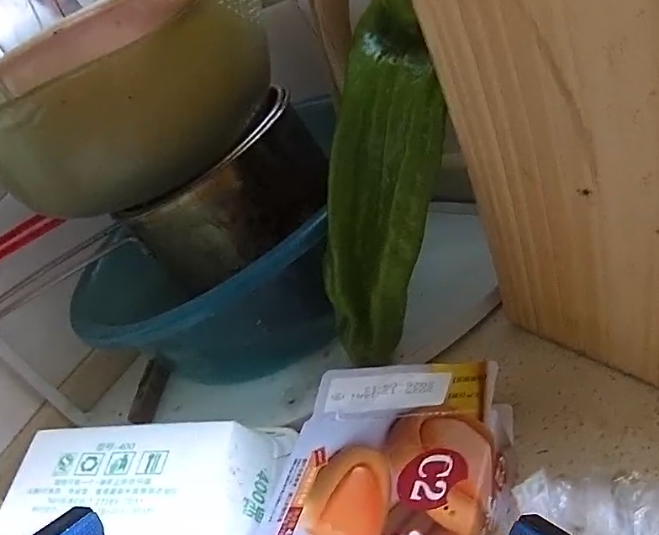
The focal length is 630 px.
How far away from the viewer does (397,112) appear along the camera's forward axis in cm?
23.3

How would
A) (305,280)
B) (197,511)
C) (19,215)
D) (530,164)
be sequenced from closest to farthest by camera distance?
(530,164) → (197,511) → (305,280) → (19,215)

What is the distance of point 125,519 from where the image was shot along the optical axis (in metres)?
0.246

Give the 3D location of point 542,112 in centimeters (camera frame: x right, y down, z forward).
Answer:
(6.4, -4.9, 18.1)

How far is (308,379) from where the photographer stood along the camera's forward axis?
1.083ft

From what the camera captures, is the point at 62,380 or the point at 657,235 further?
the point at 62,380

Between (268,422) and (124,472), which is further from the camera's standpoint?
(268,422)

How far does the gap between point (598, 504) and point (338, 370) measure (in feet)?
0.439

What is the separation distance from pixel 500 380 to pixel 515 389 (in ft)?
0.034

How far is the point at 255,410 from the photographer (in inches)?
13.21

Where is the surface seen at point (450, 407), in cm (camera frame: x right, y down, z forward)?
(4.9, 5.5, 24.5)

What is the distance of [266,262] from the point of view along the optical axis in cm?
27.8

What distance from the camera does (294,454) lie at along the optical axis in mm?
264

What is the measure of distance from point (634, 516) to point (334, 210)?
0.167 m

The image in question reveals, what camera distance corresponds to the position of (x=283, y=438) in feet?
1.013

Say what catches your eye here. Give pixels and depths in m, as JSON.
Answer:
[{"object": "white napkin pack", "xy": [135, 488], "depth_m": 0.259}, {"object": "green gourd", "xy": [379, 185], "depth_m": 0.249}, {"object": "wooden knife block", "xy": [606, 100], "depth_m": 0.158}, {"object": "orange bread wrapper", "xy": [379, 528], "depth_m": 0.213}, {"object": "blue bowl", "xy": [211, 320], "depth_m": 0.292}]

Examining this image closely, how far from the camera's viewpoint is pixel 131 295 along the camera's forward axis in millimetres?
373

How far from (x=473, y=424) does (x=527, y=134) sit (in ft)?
0.363
